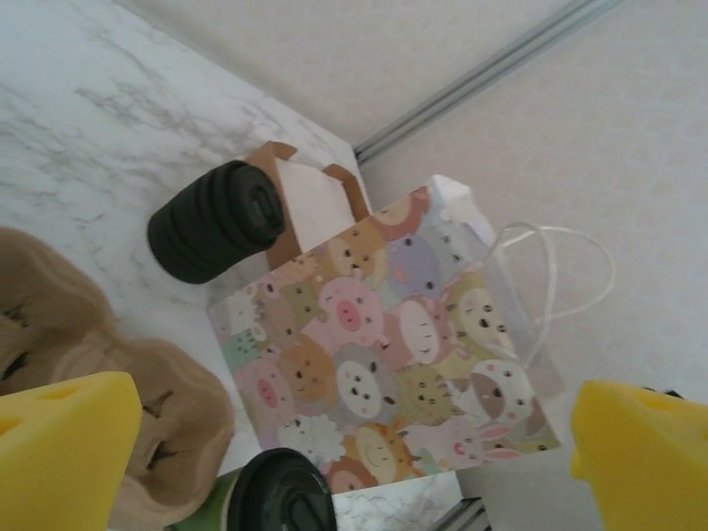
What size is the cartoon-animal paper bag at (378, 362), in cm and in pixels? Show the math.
Physical size ≈ 20.6 cm
Endpoints: (339, 235), (414, 477)
Size in pixels = √((414 - 339)² + (477 - 235)²) = 253 px
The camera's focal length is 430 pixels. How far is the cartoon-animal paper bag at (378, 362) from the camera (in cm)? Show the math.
Distance from the camera = focal length · physical size / size in pixels = 430 · 20.6 / 253 = 35.0 cm
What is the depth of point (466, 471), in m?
0.774
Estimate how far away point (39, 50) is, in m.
0.410
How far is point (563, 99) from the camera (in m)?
0.764
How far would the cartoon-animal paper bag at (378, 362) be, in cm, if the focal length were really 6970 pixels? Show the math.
Distance from the camera = focal length · physical size / size in pixels = 6970 · 20.6 / 253 = 567.5 cm
